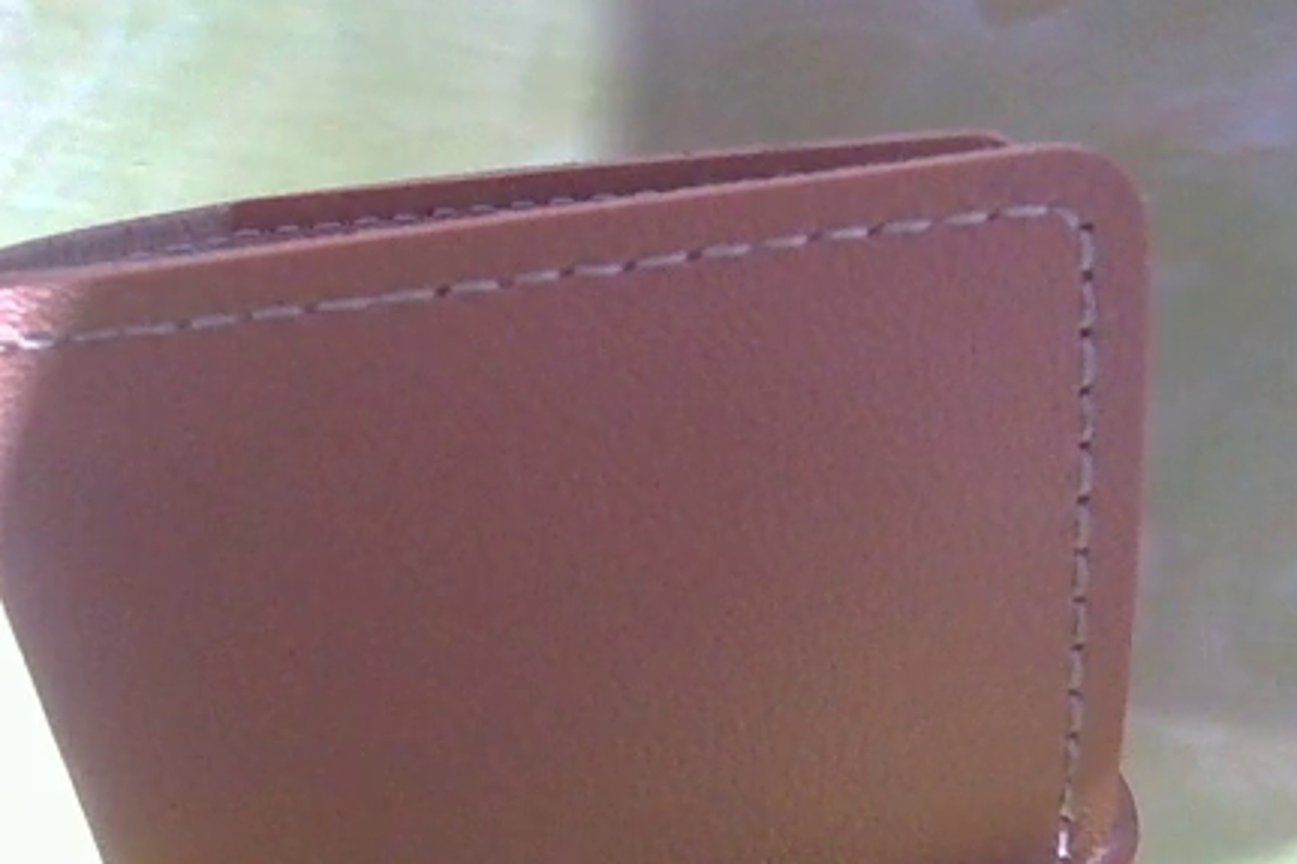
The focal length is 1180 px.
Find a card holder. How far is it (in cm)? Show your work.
Pixel: (546, 681)
Edge pixels: (34, 680), (1126, 680)
Apparent size = 1126 - 34 = 1092 px
Actual size ~ 6.6 cm
Depth = focal length * actual size / apparent size = 1180 * 6.6 / 1092 = 7.1 cm
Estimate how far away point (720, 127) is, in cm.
10.0
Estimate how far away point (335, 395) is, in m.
0.060
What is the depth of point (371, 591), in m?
0.064
